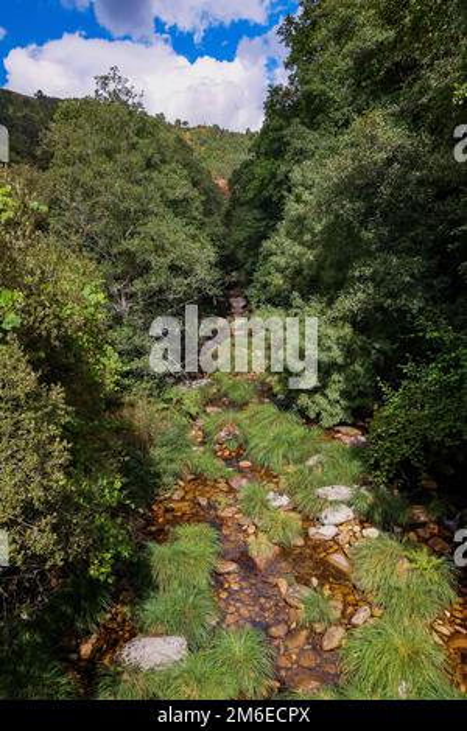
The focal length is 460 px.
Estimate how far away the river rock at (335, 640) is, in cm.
569.9
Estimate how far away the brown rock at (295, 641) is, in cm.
577.0
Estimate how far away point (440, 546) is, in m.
6.934
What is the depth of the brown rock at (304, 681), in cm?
527.7
